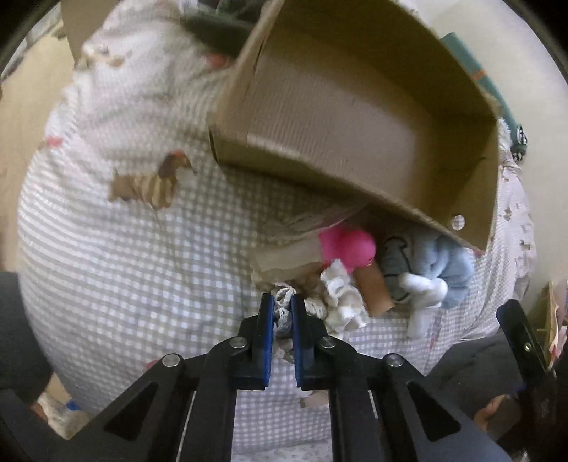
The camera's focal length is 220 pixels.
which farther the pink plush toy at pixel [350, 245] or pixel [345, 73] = Pixel [345, 73]
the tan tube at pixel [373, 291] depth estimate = 17.4 centimetres
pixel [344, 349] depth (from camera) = 7.3 centimetres
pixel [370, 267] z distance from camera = 18.1 centimetres
